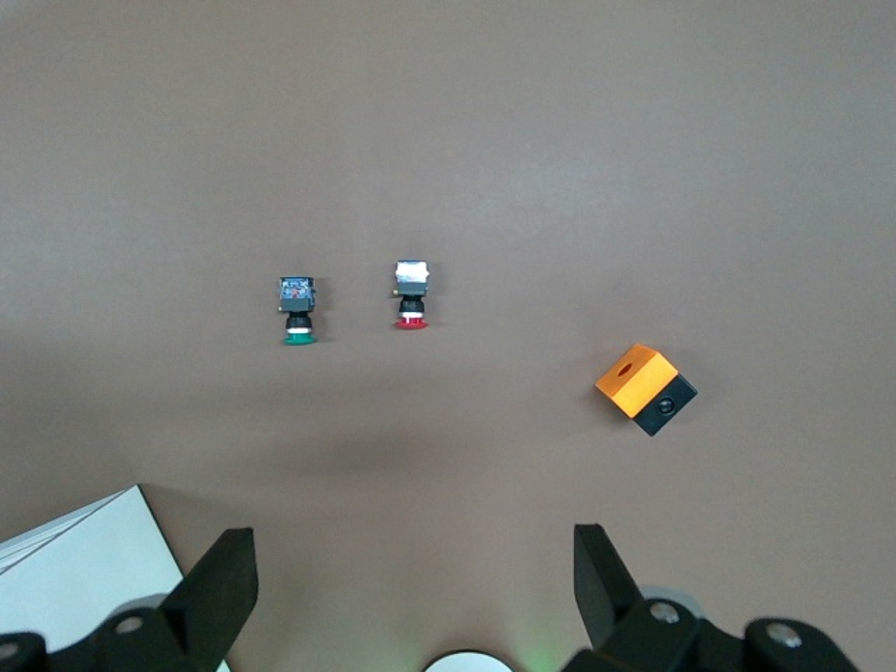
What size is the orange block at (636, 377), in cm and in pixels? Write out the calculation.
Actual size ≈ 7.1 cm
Endpoints: (614, 400), (661, 354)
Size in pixels = √((661 - 614)² + (400 - 354)²) = 66 px
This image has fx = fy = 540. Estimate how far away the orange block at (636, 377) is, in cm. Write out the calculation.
Distance = focal length · actual size / size in pixels = 540 · 7.1 / 66 = 58.1 cm
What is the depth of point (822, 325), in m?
0.65
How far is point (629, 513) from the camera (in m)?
0.68
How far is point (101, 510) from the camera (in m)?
0.61
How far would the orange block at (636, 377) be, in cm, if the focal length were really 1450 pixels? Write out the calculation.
Distance = focal length · actual size / size in pixels = 1450 · 7.1 / 66 = 156.0 cm
